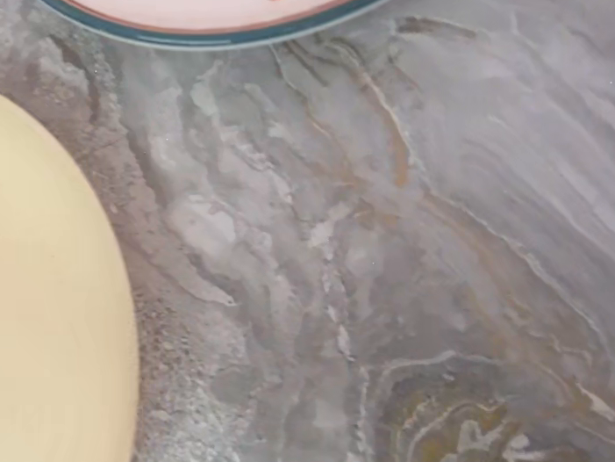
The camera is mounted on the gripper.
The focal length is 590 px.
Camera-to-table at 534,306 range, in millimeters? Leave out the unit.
198
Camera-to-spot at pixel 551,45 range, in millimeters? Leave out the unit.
220
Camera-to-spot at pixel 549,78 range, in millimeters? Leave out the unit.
217
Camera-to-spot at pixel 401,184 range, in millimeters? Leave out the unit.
205
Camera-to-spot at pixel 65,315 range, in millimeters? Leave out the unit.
179
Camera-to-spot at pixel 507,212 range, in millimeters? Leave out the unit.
205
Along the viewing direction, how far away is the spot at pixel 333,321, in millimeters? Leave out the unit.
192
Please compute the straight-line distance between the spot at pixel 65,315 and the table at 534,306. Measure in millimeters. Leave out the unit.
137
